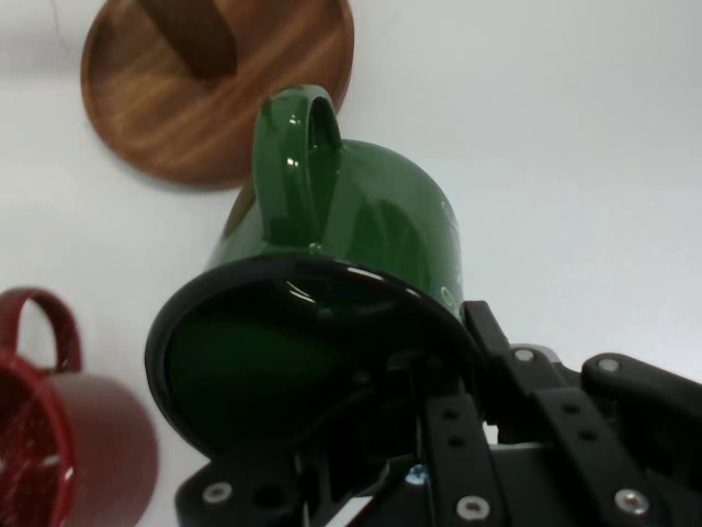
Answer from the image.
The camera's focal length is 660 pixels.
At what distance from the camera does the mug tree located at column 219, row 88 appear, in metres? It's about 0.349 m away.
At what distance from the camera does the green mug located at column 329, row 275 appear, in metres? It's about 0.141 m away.
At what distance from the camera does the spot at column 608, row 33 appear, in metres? It's about 0.350 m away.
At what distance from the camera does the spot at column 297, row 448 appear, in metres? It's about 0.124 m away.
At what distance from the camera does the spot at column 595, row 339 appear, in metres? It's about 0.305 m away.
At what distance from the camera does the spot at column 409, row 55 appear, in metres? It's about 0.359 m away.
